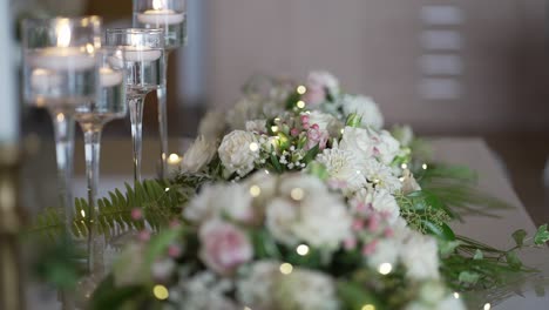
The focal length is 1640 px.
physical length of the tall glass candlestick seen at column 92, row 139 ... 0.9 feet
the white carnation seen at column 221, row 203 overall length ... 0.2 feet
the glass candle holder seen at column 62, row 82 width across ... 0.3 feet
